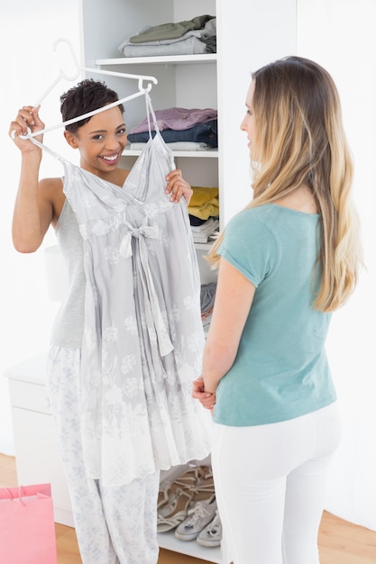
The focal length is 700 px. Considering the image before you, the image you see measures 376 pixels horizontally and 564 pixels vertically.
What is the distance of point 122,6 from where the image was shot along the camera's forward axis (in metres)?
2.27

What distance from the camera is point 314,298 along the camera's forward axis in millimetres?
1350

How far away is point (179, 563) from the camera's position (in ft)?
7.60

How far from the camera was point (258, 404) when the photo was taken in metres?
1.35

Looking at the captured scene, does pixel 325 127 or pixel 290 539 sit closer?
pixel 325 127

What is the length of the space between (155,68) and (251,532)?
5.18 feet

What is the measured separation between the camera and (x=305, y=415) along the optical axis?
138 cm

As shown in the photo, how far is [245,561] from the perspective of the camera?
1433mm

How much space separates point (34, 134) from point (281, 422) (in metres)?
0.93

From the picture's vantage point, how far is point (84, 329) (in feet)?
6.19

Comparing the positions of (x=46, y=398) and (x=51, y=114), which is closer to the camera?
(x=46, y=398)

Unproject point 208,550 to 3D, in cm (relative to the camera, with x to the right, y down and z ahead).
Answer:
(7, 89, 229)

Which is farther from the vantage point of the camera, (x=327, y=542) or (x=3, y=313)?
(x=3, y=313)

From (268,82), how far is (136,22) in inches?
47.6

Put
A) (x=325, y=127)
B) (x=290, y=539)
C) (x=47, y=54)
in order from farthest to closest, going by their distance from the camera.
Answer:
(x=47, y=54) > (x=290, y=539) > (x=325, y=127)

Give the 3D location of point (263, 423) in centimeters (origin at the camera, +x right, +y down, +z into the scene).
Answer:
(15, 28, 135)

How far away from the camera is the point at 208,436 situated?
6.79 feet

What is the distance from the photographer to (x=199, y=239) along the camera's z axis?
218cm

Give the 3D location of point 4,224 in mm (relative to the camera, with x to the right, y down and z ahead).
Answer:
(-800, -249, 3025)

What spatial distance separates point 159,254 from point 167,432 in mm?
497

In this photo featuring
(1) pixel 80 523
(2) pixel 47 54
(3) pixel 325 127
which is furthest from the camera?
(2) pixel 47 54

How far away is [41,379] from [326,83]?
1541mm

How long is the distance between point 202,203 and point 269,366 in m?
0.95
